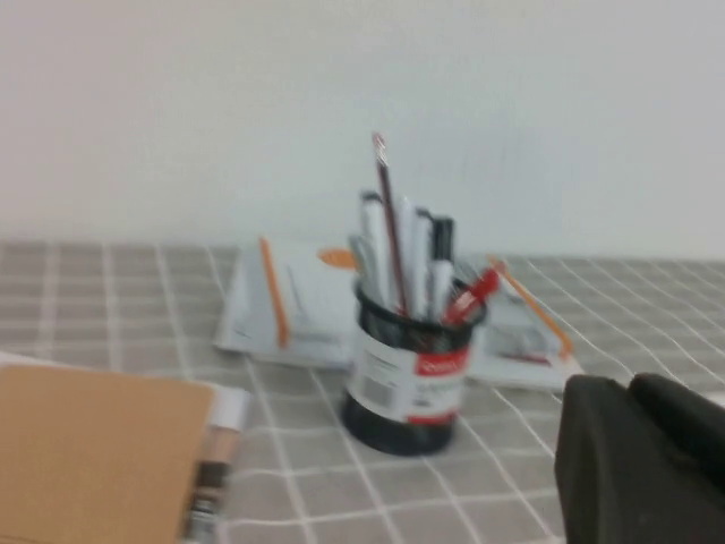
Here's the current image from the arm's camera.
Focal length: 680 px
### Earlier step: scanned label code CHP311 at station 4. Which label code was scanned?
The scanned label code was CHP311.

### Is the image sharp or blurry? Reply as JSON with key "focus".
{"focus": "blurry"}

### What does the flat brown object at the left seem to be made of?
It seems to be made of cardboard or brown paper.

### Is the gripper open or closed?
I can't tell, because only one dark part that may be a finger is visible at the right edge.

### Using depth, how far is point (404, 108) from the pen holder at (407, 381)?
0.38m

